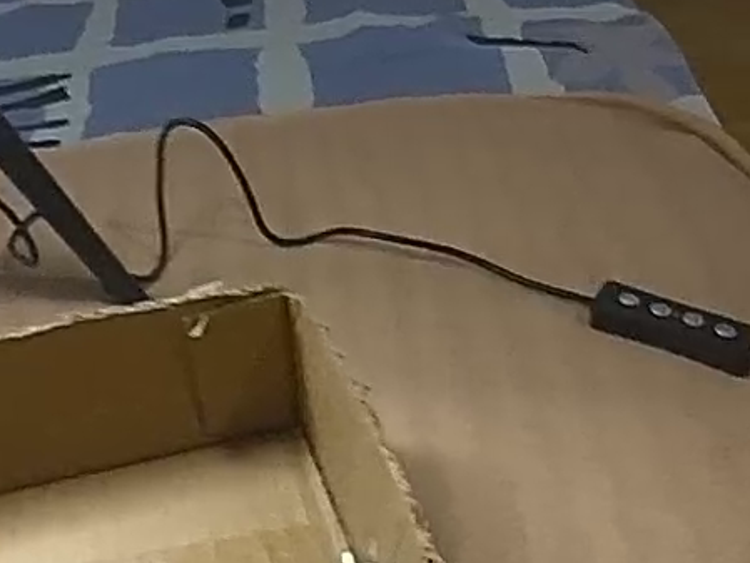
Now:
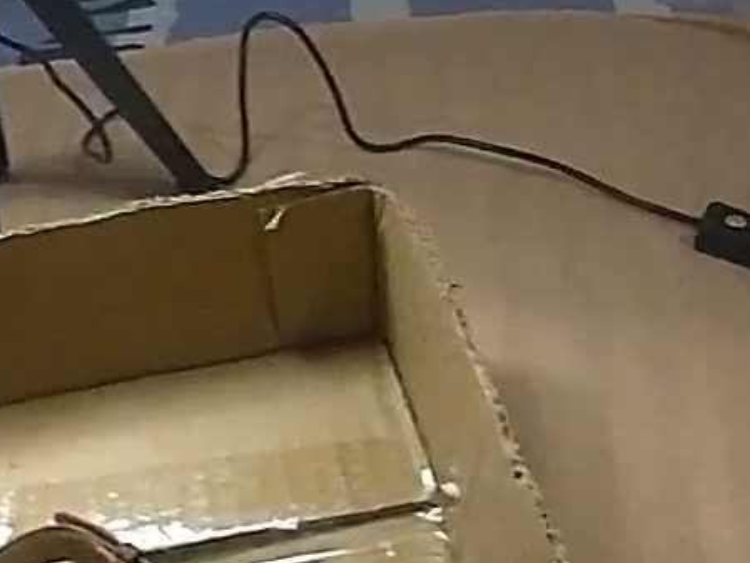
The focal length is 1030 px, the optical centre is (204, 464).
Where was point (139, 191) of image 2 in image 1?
[66, 294]
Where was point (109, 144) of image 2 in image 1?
[34, 245]
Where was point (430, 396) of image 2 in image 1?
[347, 486]
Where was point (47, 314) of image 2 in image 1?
out of view
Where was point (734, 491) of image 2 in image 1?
[632, 556]
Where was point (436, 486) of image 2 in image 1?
out of view
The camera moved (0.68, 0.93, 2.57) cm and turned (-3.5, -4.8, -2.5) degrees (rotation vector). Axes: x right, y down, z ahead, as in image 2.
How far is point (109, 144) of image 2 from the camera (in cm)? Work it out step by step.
Match in image 1: (34, 245)
Lens distortion: too large to triangulate
Estimated depth ≈ 46.2 cm
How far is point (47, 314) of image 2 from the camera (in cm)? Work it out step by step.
Match in image 1: out of view, so can't triangulate
Estimated depth ≈ 32.6 cm
